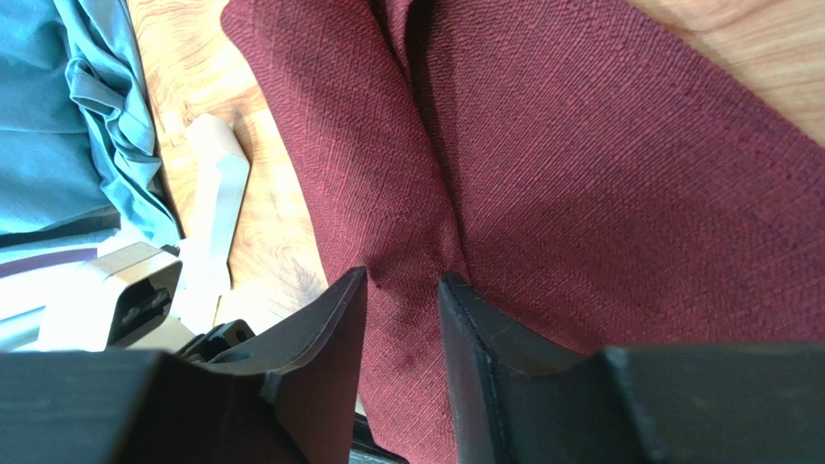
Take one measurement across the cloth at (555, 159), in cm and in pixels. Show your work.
Actual size ≈ 12.7 cm
Edge pixels: (317, 239), (751, 94)
Size in the image = √((751 - 317)² + (239 - 94)²) = 458 px
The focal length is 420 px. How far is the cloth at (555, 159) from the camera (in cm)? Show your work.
Depth = focal length · actual size / size in the image = 420 · 12.7 / 458 = 11.6 cm
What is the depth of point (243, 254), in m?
0.326
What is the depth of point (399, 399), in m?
0.161
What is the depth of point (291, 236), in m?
0.249
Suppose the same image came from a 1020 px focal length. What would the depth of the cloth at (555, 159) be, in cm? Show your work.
Depth = focal length · actual size / size in the image = 1020 · 12.7 / 458 = 28.3 cm
